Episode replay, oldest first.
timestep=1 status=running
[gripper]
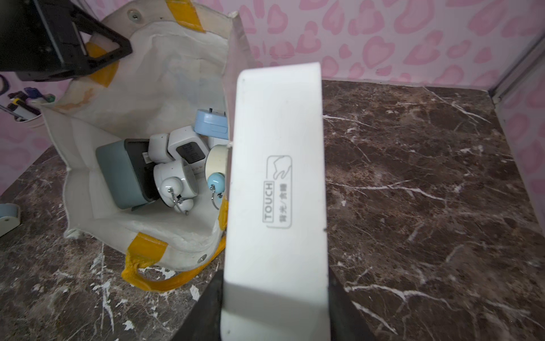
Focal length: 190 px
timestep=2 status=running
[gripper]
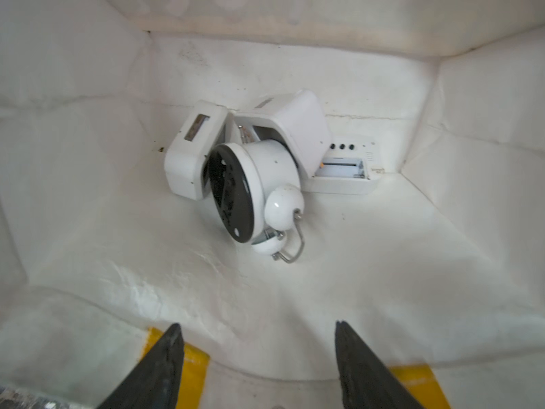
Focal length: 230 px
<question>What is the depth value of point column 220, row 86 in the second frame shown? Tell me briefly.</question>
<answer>Somewhere near 228mm.</answer>
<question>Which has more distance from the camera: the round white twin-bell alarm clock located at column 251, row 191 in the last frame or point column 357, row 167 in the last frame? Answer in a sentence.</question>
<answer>Point column 357, row 167 in the last frame is farther.</answer>
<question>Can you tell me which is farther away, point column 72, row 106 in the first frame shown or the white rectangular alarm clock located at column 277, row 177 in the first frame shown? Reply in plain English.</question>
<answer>Point column 72, row 106 in the first frame shown, I'd say.</answer>
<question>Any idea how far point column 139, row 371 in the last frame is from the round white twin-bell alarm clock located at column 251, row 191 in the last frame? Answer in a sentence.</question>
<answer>The distance is about 100mm.</answer>
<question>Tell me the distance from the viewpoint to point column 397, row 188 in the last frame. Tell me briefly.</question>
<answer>Somewhere near 262mm.</answer>
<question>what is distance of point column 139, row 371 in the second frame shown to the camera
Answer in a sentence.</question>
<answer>It's about 66mm away.</answer>
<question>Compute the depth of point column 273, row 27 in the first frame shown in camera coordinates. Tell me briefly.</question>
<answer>Roughly 514mm.</answer>
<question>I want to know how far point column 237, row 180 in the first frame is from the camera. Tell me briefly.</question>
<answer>Roughly 88mm from the viewpoint.</answer>
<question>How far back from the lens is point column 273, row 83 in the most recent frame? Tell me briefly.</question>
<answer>Maybe 227mm.</answer>
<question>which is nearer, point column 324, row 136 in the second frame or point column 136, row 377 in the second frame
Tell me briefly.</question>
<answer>Should be point column 136, row 377 in the second frame.</answer>
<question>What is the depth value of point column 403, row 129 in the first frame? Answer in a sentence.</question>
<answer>The depth is 427mm.</answer>
